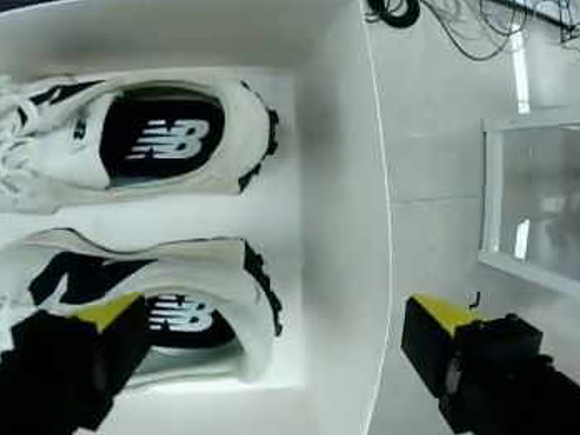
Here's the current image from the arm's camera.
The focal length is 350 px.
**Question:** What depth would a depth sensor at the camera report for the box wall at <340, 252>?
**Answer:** about 21.7 centimeters

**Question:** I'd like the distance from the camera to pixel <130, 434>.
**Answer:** about 22.7 centimeters

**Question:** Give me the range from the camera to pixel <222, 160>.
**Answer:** about 17.8 centimeters

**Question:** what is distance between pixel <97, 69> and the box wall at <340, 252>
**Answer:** about 23.1 centimeters

